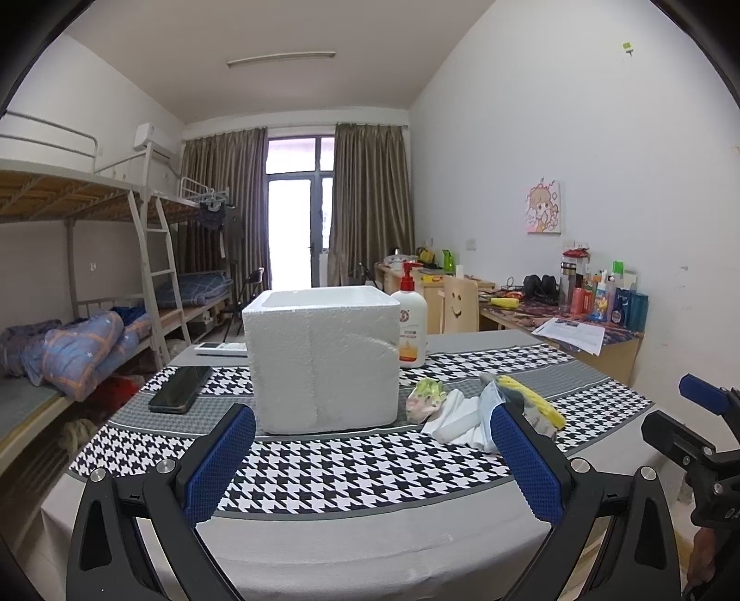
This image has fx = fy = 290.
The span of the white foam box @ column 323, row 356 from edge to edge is 17 cm.
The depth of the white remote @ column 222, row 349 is 58 cm.
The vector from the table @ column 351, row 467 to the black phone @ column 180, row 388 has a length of 33 cm.
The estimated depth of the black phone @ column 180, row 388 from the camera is 40 cm.
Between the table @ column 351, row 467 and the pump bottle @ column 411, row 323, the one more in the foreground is the table.
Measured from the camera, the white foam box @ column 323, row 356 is 31 cm away.
